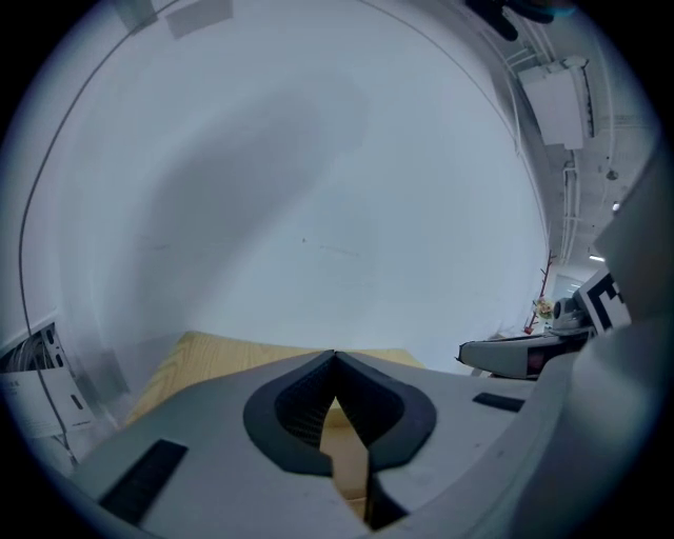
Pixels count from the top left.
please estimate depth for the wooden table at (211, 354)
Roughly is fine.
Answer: Maybe 23 cm.
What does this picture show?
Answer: It is a fisheye view over a grey gripper with dark jaw tips, facing a plain pale wall above a light wood-grain surface.
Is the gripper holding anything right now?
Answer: No, there is nothing visible between the gripper's jaws.
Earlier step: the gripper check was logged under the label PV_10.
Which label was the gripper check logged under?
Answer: The gripper check was logged under the label PV_10.
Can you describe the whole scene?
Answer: A grey gripper with black-edged jaws fills the bottom of the view, with a light wood-grain surface just beyond it. A large, plain white wall with a soft shadow on it takes up most of the picture. On the right are a ceiling with pipes, a white boxy unit and a black-and-white patterned marker, while a white object with dark slots sits at the lower left.
